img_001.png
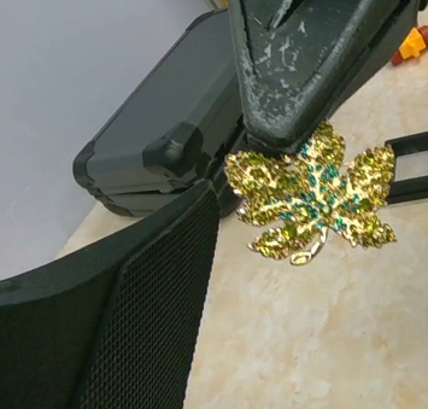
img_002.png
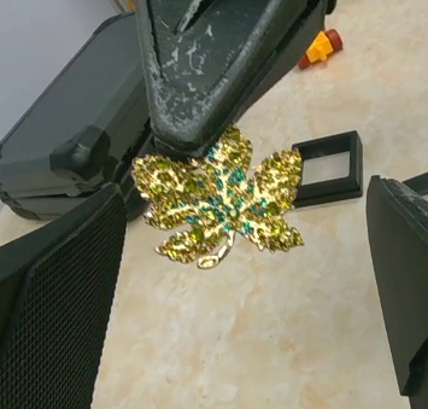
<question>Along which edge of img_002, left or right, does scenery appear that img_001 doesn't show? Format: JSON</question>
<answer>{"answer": "right"}</answer>
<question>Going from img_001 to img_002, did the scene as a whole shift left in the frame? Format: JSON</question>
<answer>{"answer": "yes"}</answer>
